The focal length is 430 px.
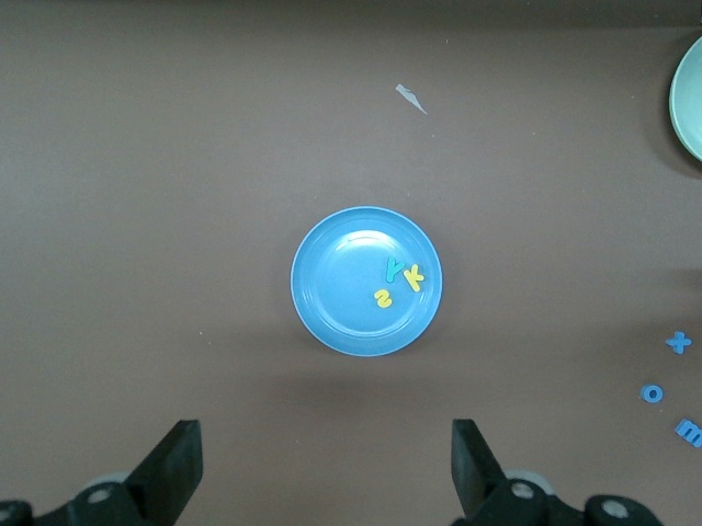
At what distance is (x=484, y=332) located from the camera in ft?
1.908

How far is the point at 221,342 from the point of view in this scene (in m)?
0.589

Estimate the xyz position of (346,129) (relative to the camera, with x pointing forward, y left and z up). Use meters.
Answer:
(0.572, 0.011, 0.186)

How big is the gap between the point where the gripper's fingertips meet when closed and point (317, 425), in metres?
0.458

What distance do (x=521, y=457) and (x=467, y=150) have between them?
0.431 m

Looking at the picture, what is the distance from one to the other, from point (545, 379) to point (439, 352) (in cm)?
15.2

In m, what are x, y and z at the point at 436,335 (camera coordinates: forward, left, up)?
(0.583, -0.112, -0.094)

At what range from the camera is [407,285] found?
0.572 metres

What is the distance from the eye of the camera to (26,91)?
57.7 centimetres

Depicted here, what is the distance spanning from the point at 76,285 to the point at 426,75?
0.562m

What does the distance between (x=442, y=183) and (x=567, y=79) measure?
21.7cm

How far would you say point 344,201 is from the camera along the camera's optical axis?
577mm

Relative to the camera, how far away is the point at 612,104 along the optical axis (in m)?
0.564

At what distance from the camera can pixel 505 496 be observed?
10.2 cm

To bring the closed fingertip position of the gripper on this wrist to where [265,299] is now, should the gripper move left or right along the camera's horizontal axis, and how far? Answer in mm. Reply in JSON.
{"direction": "left", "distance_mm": 111}

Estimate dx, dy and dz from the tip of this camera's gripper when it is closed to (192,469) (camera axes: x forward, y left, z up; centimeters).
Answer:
(-2.2, 4.4, -0.6)

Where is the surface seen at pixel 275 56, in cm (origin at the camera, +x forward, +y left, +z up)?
(56.9, 10.6, 28.4)

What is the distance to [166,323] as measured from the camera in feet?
1.933

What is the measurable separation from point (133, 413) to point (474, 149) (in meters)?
0.599

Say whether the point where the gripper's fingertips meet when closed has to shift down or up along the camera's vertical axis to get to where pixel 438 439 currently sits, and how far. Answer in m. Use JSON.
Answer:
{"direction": "down", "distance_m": 0.178}

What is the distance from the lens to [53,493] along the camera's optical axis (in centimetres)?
60.2

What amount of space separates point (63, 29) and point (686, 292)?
91.9cm
